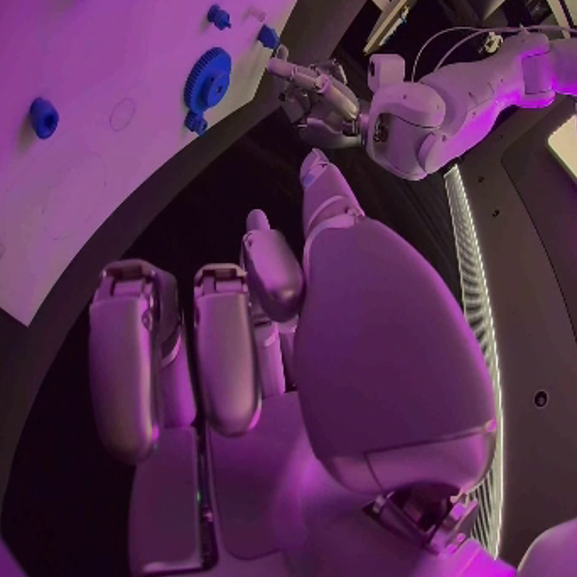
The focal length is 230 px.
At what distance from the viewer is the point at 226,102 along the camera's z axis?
0.272 metres

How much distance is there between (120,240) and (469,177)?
302.4cm

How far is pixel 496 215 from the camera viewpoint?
1.484m

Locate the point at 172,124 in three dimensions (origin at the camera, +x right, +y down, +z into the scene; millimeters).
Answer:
(-127, -133, 199)

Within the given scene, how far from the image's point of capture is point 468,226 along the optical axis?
1767 millimetres

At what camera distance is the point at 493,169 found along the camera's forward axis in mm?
1655

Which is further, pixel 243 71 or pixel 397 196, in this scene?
pixel 397 196

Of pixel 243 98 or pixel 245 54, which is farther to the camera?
pixel 243 98

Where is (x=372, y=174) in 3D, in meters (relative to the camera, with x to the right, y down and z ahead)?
(0.522, -0.575, 1.292)

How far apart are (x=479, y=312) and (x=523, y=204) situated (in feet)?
3.070

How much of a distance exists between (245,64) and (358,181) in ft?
3.551

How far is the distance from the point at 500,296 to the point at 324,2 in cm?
190.3

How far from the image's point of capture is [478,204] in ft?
5.675

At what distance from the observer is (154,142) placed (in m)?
0.191

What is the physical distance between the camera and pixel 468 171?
2001mm

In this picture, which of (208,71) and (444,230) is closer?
(208,71)

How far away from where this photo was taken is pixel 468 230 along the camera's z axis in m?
1.749

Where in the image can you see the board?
(58, 54)
